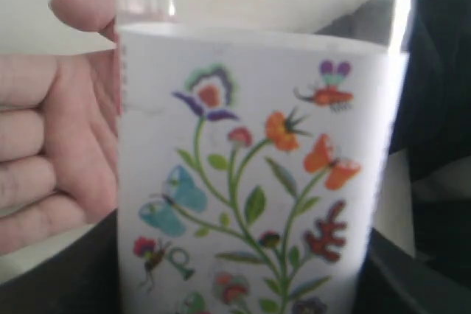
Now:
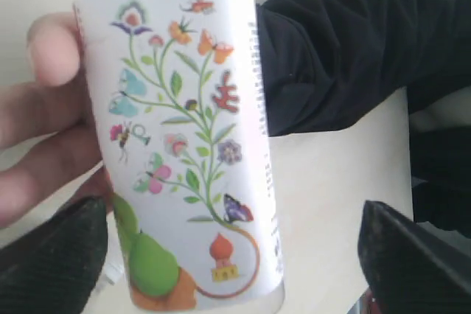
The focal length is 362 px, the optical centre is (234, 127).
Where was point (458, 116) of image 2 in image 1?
[461, 187]
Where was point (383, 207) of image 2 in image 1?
on the gripper
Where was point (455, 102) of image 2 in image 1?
[458, 173]
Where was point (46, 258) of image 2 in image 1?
on the gripper
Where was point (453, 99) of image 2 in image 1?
[456, 169]
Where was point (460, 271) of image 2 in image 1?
on the gripper
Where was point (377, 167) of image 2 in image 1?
hidden
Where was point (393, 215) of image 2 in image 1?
on the gripper
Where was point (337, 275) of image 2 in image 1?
out of view
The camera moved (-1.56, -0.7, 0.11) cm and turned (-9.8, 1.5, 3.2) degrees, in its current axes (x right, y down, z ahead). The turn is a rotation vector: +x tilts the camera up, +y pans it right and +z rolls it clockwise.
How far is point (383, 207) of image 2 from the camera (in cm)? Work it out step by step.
Same point in image 1: it moves with the camera, so can't triangulate
Depth by eye ~ 11.0 cm
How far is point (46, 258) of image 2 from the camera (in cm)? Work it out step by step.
Same point in image 1: it moves with the camera, so can't triangulate
Depth by eye ~ 8.5 cm
